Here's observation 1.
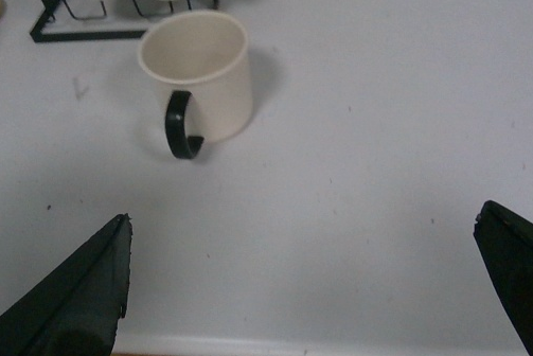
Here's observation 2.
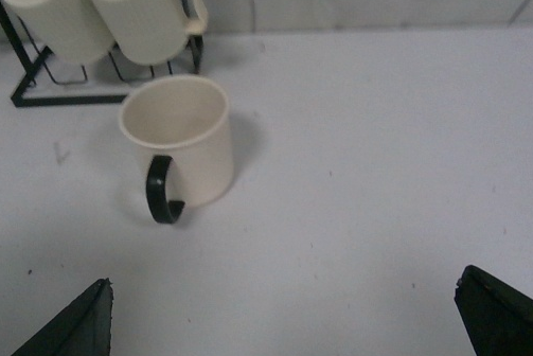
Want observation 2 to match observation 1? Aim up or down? Down.
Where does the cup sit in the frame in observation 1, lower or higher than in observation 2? Higher.
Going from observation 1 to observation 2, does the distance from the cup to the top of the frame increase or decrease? Increase.
